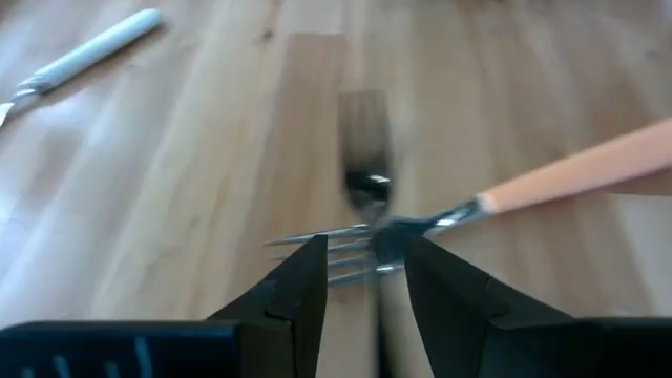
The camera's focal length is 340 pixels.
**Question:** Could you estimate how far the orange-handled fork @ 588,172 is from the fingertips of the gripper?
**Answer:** 106 millimetres.

